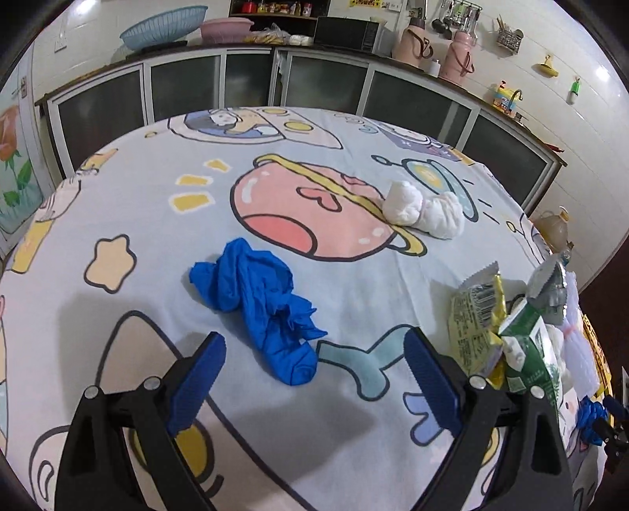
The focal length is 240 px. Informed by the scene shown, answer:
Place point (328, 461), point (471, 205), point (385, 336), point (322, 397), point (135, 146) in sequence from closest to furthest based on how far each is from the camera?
1. point (328, 461)
2. point (322, 397)
3. point (385, 336)
4. point (135, 146)
5. point (471, 205)

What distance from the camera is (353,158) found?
298mm

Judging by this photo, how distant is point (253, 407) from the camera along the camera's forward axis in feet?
0.35

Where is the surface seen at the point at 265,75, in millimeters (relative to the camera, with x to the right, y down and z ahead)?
(-332, -1293, 1216)

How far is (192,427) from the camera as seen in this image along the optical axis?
9.0 cm

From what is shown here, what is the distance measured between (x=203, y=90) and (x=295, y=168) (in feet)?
4.18

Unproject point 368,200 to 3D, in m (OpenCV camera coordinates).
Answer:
(0.055, -0.068, 0.236)

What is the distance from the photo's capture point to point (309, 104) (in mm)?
1275

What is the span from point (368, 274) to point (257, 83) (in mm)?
1680

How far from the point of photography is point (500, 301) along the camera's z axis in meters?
0.13

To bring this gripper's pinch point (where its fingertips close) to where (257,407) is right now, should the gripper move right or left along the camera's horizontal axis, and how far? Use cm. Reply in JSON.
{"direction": "left", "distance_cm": 2.9}

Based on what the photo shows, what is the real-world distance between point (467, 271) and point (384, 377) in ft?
0.47

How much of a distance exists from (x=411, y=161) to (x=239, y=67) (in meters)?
1.40

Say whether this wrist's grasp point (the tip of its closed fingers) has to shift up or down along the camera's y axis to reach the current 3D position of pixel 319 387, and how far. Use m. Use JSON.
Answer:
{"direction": "down", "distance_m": 0.031}

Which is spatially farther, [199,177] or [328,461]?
[199,177]

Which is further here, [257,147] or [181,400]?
[257,147]

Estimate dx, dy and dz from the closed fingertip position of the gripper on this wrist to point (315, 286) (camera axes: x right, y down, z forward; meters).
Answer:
(0.001, -0.022, 0.031)

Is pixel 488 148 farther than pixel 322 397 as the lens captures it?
Yes

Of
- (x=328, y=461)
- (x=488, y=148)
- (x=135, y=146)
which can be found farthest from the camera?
(x=488, y=148)

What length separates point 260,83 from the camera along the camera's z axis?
1.25 meters

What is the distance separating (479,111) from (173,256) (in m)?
1.28

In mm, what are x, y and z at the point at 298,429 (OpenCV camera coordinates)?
(-8, 83, 104)

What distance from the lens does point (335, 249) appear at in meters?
0.18

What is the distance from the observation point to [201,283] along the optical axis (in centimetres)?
12.9

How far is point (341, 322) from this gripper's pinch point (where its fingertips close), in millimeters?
26

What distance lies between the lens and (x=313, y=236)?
0.19 metres
